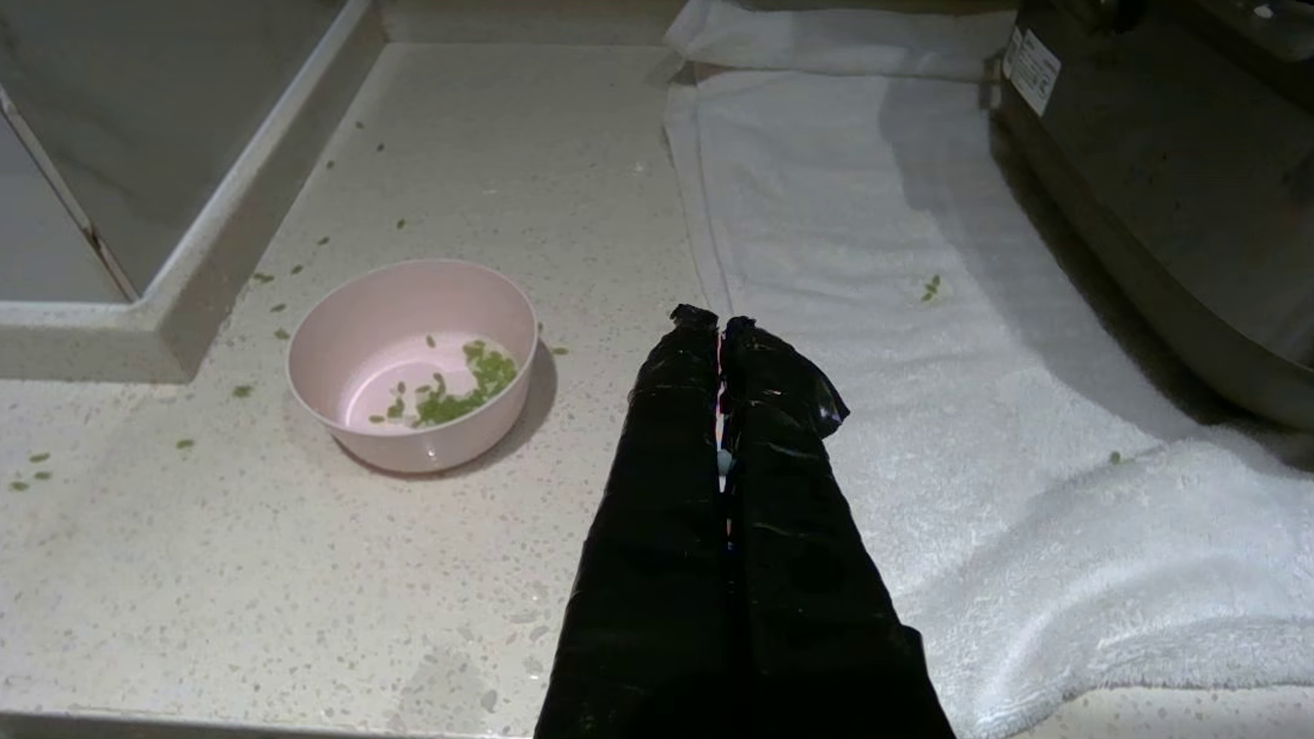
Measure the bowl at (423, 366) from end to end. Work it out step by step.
Real size ≈ 11.6 cm
Opposite edges: (288, 366), (530, 366)
Size in pixels = 530 - 288 = 242 px
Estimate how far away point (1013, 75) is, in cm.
46.3
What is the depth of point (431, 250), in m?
0.490
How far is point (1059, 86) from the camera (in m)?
0.416
